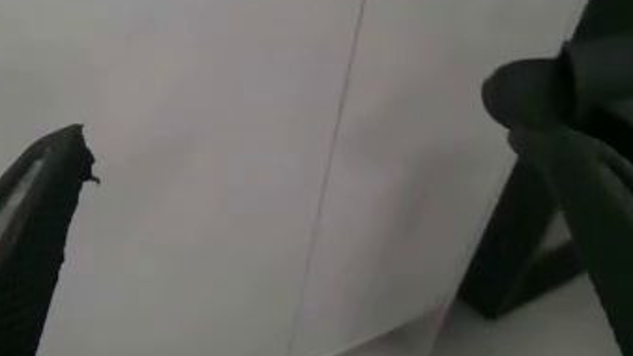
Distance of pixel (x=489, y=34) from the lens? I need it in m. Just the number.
0.575
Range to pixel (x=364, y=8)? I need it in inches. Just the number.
17.9
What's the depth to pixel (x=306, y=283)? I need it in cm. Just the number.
64.4
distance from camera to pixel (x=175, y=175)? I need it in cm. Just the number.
43.7
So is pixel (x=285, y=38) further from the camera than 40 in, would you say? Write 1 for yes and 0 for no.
0
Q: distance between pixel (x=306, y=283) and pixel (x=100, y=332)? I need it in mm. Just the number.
228
